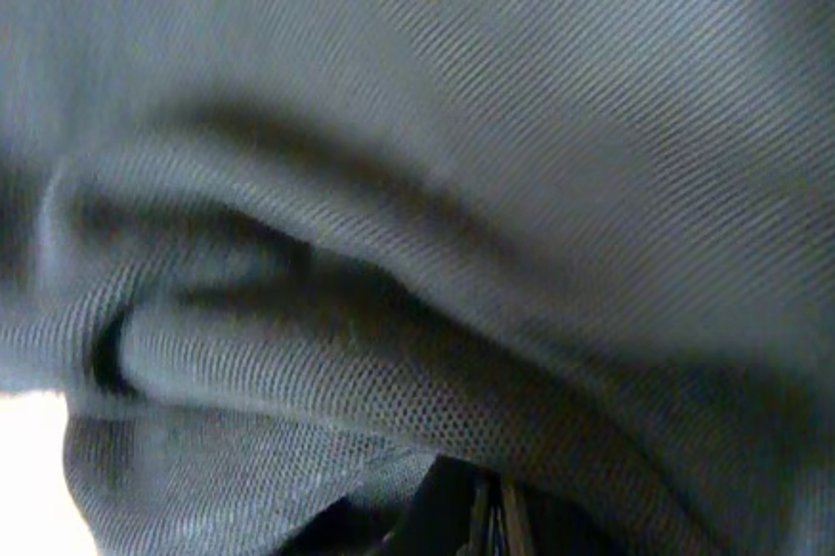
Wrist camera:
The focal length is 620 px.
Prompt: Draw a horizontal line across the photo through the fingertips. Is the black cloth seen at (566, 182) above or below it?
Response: The black cloth seen at (566, 182) appears above the fingertips in the photo.

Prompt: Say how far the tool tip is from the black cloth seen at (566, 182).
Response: I estimate 0.04 m.

